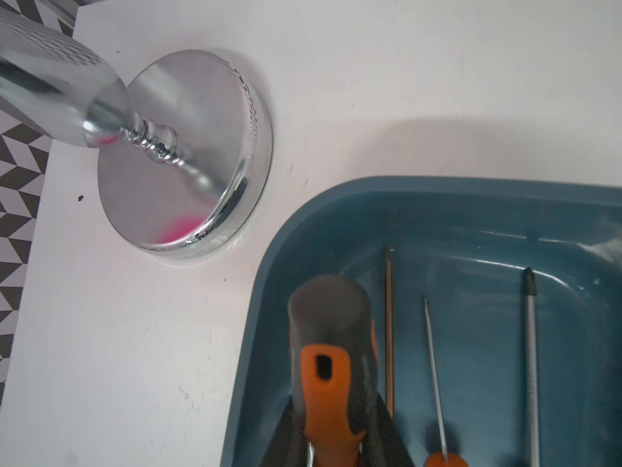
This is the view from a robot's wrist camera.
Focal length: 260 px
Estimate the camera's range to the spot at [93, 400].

8.9 in

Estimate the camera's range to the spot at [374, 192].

3.9 in

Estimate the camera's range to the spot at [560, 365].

4.6 in

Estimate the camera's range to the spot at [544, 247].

4.4 in

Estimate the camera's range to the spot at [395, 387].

5.5 in

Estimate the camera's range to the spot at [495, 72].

6.2 in

